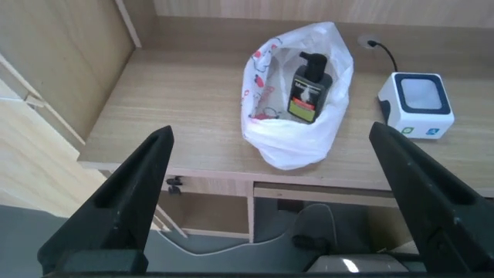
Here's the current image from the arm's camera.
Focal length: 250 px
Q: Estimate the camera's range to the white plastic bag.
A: The camera is 0.395 metres from the white plastic bag.
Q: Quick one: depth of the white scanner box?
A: It's roughly 0.452 metres from the lens.
